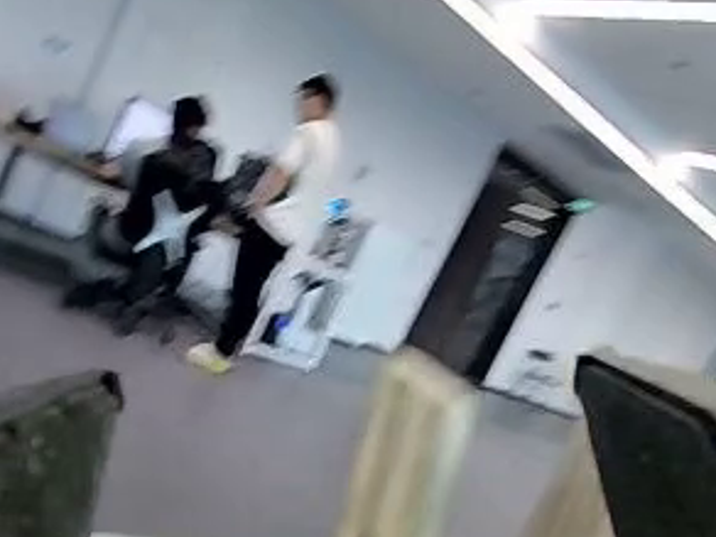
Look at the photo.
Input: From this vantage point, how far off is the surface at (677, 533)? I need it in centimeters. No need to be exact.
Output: Maybe 7 centimeters.
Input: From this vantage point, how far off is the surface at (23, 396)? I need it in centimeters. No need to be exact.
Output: Maybe 8 centimeters.
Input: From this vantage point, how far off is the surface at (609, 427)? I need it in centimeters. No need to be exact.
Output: Maybe 9 centimeters.
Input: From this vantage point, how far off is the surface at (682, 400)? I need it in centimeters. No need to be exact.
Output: Maybe 7 centimeters.
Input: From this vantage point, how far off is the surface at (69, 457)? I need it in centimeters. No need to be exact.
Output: Maybe 8 centimeters.
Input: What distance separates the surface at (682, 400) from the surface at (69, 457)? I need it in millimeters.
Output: Somewhere around 66 millimeters.
